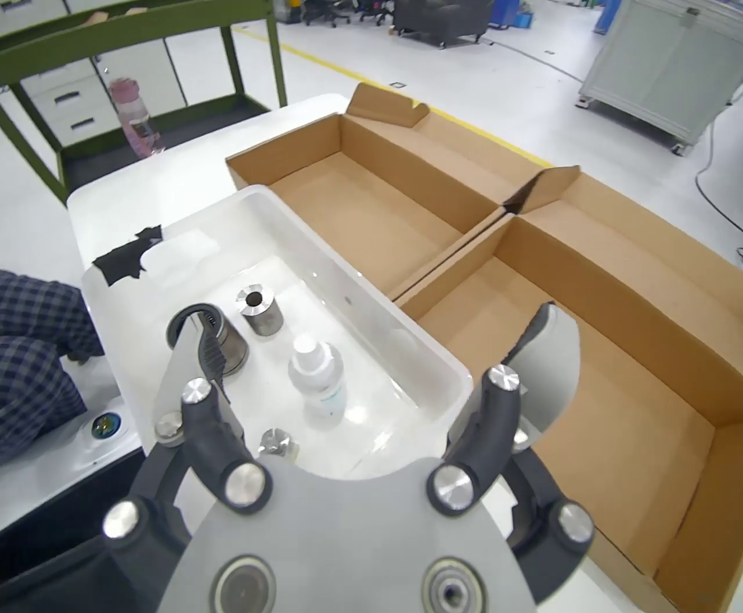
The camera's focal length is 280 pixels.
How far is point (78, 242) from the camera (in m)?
0.392
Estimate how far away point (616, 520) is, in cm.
21.4
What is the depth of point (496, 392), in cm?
7.8
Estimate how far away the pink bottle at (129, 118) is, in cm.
74.7
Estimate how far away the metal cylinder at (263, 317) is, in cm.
30.6
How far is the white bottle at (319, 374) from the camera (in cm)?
19.7
